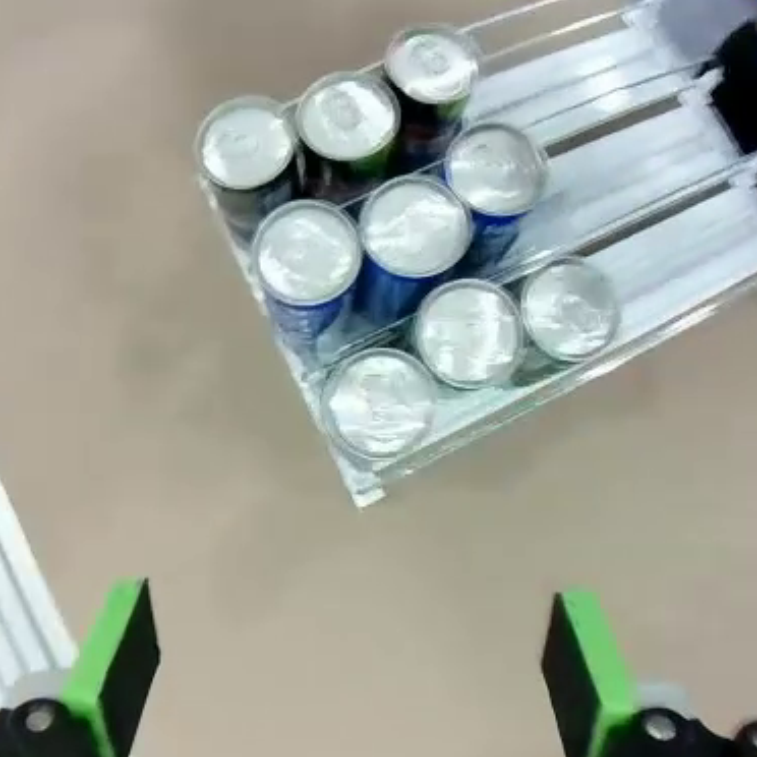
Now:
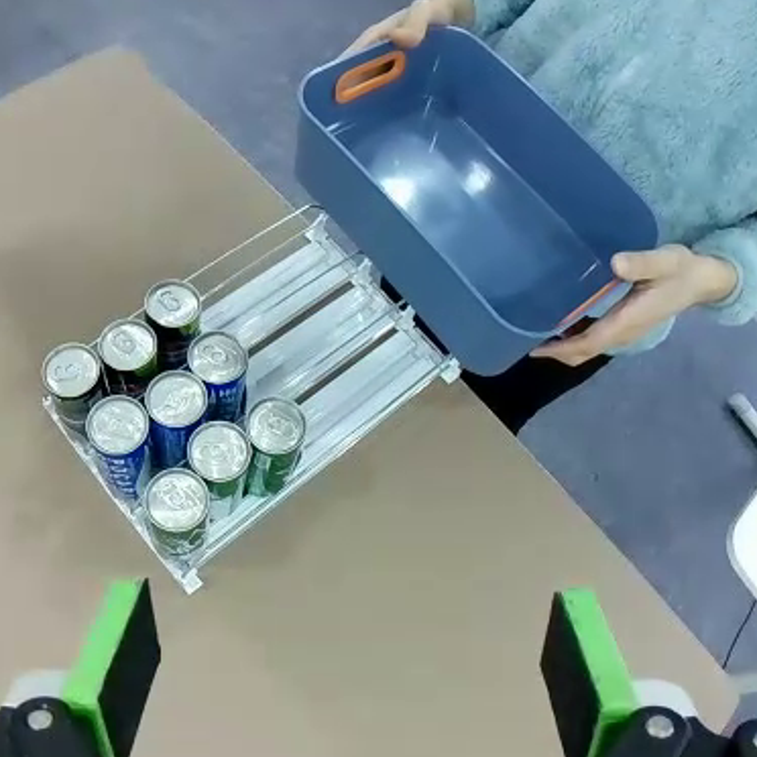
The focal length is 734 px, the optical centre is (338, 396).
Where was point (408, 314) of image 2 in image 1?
[753, 166]
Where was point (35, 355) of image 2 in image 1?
[198, 111]
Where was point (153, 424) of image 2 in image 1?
[367, 262]
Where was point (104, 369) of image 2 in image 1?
[301, 150]
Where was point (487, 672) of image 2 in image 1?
[720, 696]
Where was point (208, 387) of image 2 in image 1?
[469, 216]
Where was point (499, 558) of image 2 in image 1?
out of view
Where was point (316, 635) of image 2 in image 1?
[525, 603]
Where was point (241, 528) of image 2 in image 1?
[461, 426]
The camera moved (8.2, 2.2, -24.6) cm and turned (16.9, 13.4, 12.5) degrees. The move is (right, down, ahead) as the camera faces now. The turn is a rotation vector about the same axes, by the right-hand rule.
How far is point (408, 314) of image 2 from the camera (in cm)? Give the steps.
Match in image 1: (753, 166)
Lens distortion: too large to triangulate
Estimated depth ≈ 81.7 cm
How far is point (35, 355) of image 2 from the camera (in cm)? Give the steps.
Match in image 1: (198, 111)
Lens distortion: too large to triangulate
Estimated depth ≈ 73.9 cm
